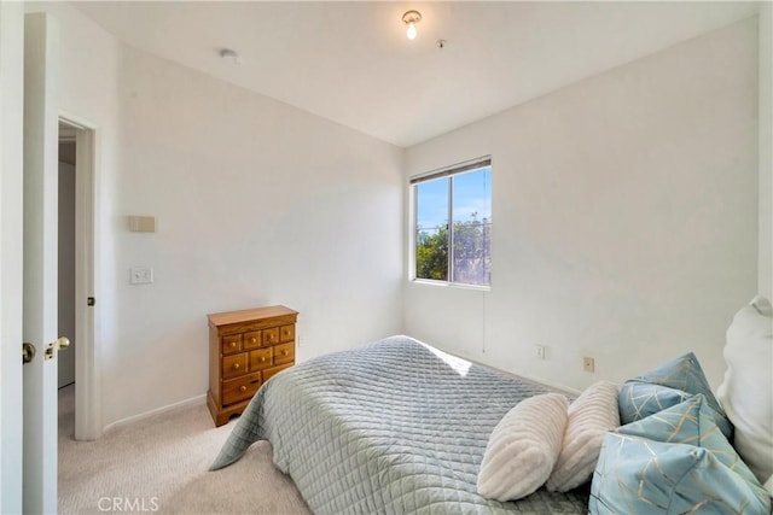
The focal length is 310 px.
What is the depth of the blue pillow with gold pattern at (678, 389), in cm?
104.6
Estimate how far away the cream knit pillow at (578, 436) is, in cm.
89.2
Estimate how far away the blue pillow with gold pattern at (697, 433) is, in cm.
73.9
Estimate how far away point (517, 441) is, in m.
0.88
